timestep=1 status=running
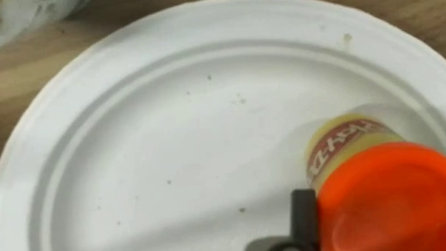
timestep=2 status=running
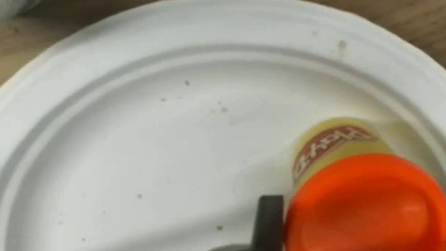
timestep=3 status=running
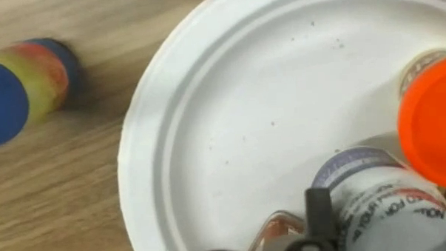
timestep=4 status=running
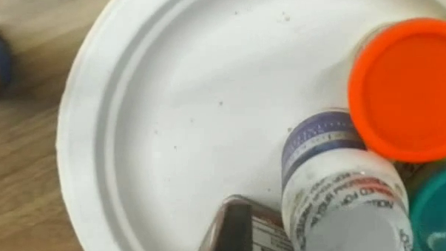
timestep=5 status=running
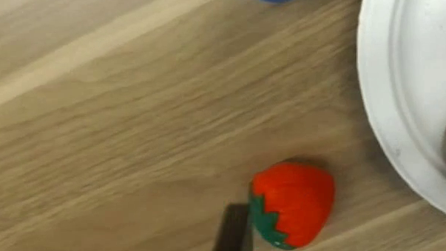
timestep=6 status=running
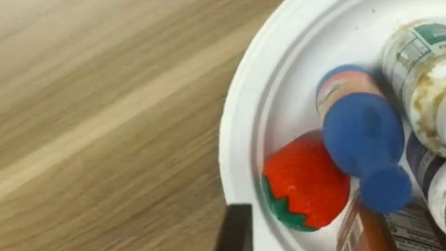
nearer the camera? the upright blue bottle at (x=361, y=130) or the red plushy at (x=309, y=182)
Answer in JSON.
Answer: {"estimate": "upright blue bottle"}
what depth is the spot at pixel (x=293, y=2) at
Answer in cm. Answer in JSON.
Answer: {"estimate_cm": 24.1}
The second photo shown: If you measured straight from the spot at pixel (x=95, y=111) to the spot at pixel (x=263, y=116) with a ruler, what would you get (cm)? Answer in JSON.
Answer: {"estimate_cm": 5.8}
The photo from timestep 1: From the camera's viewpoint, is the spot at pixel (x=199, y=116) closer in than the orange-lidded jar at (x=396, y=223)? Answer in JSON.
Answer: {"estimate": false}
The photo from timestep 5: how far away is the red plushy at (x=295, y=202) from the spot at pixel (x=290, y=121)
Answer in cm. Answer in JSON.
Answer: {"estimate_cm": 5.0}
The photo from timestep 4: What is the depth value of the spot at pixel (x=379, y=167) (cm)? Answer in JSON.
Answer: {"estimate_cm": 18.0}
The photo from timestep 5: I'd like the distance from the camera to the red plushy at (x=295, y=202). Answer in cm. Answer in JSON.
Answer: {"estimate_cm": 27.1}
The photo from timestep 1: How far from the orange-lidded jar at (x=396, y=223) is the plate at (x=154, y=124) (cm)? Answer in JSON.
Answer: {"estimate_cm": 10.9}
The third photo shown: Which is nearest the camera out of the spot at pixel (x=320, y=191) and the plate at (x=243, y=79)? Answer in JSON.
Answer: {"estimate": "spot at pixel (x=320, y=191)"}
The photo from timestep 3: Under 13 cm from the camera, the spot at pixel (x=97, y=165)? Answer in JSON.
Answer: {"estimate": false}
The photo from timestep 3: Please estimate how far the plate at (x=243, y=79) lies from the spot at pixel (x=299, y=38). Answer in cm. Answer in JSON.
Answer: {"estimate_cm": 3.1}
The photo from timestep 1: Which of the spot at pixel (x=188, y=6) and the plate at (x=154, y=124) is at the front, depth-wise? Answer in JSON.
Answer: {"estimate": "spot at pixel (x=188, y=6)"}
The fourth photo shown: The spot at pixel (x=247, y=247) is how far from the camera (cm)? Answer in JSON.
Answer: {"estimate_cm": 13.4}
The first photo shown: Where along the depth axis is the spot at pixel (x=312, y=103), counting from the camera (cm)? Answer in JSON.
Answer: {"estimate_cm": 21.7}
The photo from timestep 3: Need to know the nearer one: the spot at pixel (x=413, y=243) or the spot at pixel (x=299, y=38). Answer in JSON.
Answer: {"estimate": "spot at pixel (x=413, y=243)"}
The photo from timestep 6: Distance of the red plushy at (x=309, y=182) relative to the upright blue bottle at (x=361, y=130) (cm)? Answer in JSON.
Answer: {"estimate_cm": 4.6}
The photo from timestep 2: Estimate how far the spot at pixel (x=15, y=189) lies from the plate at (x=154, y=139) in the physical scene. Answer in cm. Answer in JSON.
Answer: {"estimate_cm": 5.0}
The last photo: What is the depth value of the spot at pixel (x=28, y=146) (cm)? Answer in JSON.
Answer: {"estimate_cm": 30.3}
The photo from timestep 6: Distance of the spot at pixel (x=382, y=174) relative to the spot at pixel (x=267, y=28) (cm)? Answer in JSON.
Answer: {"estimate_cm": 8.8}
